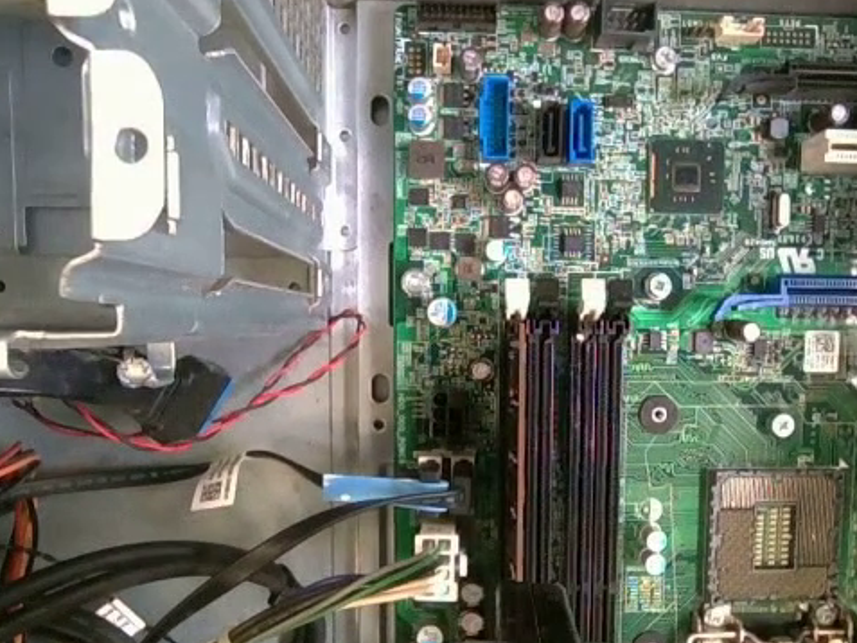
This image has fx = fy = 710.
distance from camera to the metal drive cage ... 65 mm
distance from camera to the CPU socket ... 221 mm
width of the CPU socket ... 41 mm
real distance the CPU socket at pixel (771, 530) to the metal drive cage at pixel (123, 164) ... 210 mm
